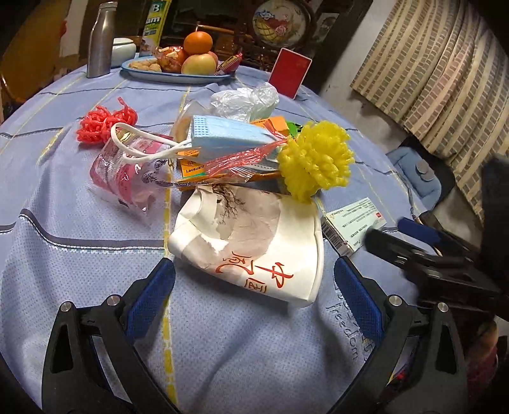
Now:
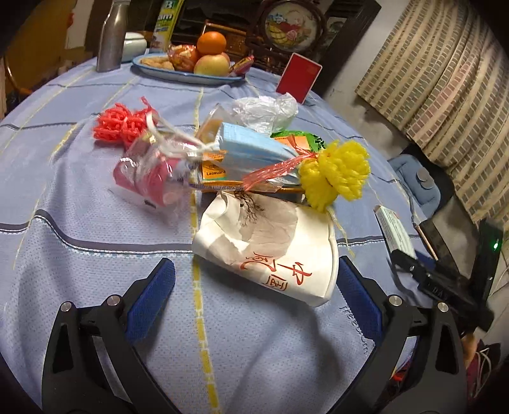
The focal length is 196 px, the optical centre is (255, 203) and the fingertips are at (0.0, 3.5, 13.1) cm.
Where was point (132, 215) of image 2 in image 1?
[108, 213]
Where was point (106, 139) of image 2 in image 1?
[88, 141]
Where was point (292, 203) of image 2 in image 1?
[274, 194]
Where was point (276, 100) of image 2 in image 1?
[254, 90]
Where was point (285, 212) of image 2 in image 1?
[266, 205]
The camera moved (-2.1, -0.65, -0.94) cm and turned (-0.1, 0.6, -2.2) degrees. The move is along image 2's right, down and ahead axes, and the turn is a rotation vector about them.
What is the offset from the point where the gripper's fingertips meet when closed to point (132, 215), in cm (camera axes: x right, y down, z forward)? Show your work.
In image 1: (108, 213)
Lens distortion: too large to triangulate
Depth ≈ 12.6 cm
Right of the camera ≈ -9.2 cm
Down from the camera ≈ 0.9 cm
From the fingertips = (right, down, depth) - fingertips = (-9.2, 0.9, 12.6) - (0.0, 3.5, 13.1) = (-9.2, -2.6, -0.5) cm
Would the fingertips close on that exact spot? no
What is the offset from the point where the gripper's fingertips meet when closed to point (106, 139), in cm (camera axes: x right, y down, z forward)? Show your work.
In image 1: (88, 141)
Lens distortion: too large to triangulate
Depth ≈ 14.7 cm
Right of the camera ≈ -14.9 cm
Down from the camera ≈ -6.4 cm
From the fingertips = (right, down, depth) - fingertips = (-14.9, -6.4, 14.7) - (0.0, 3.5, 13.1) = (-14.9, -9.9, 1.6) cm
Would the fingertips close on that exact spot? no
